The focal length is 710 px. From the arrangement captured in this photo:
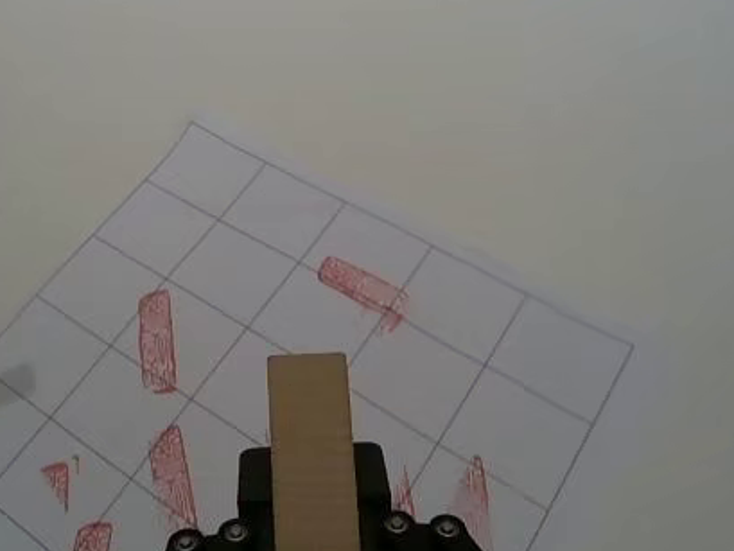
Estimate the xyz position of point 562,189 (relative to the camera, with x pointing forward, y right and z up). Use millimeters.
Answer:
(278, 73, 33)

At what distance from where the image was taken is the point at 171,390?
0.241 meters

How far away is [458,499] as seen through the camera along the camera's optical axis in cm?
22.5

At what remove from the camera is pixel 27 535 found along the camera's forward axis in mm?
216

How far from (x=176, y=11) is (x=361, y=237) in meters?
0.149

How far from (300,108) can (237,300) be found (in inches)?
3.60

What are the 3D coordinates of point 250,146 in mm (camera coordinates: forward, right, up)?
(289, -48, 53)

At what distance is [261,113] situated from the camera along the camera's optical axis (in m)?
0.296

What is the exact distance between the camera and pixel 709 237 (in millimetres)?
267

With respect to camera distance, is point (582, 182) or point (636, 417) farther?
point (582, 182)

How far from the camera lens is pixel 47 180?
282mm

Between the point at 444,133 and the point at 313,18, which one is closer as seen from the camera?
the point at 444,133

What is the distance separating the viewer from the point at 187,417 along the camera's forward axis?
0.775 ft

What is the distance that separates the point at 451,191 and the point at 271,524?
0.163 meters

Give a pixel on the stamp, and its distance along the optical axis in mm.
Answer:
[309, 458], 154 mm

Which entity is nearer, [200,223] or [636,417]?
[636,417]

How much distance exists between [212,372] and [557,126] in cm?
16.6

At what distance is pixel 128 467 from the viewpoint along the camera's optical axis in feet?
0.748
